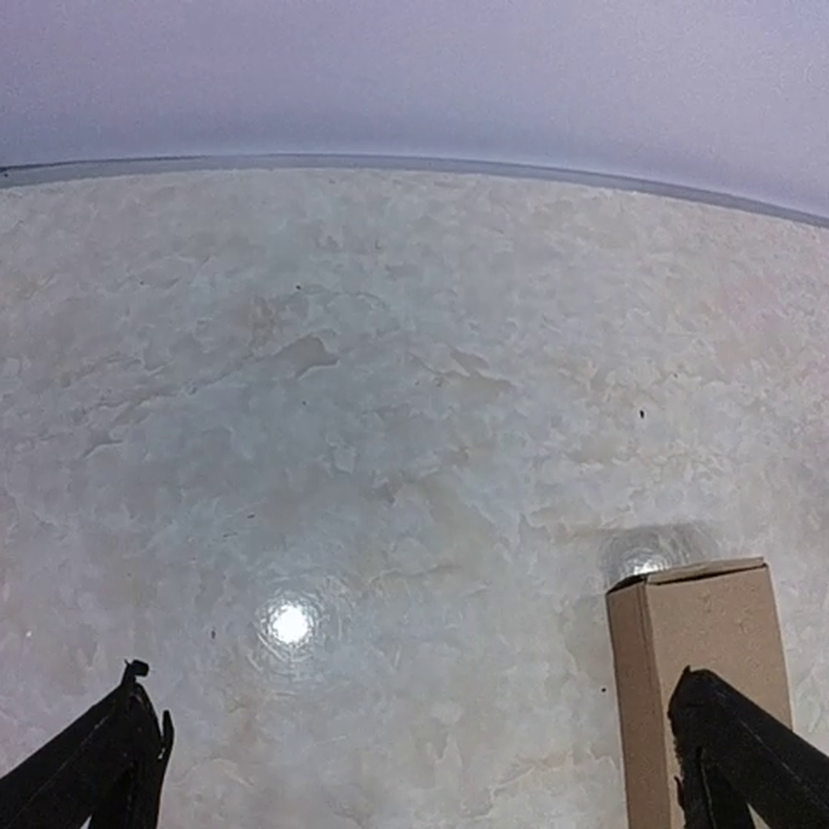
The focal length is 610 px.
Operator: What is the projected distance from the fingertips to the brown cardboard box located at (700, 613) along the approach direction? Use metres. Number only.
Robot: 0.161
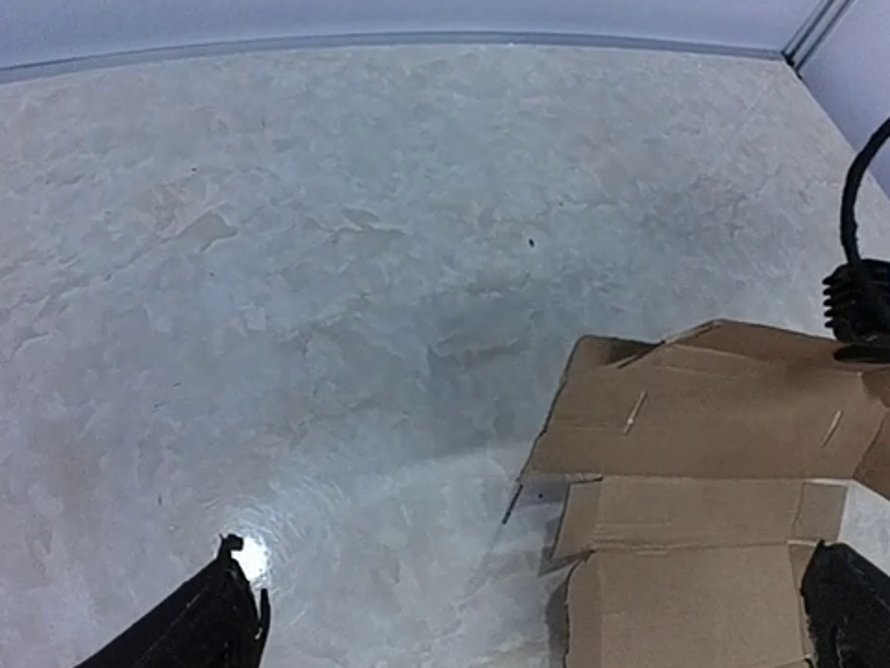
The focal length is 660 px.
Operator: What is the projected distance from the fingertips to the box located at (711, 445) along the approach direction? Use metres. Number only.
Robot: 0.222
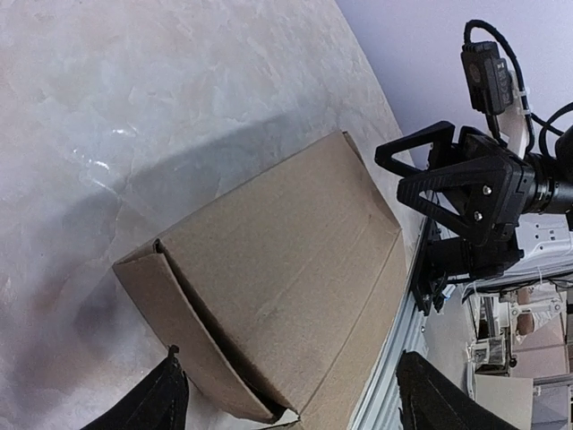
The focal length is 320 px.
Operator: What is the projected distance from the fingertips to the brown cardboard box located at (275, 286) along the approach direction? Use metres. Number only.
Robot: 0.042
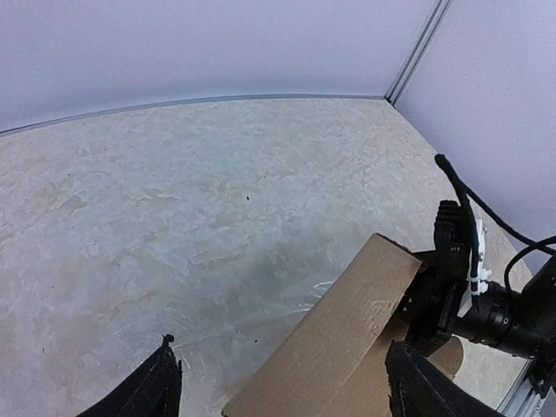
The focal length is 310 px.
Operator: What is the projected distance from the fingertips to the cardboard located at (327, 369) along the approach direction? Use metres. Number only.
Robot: 0.049
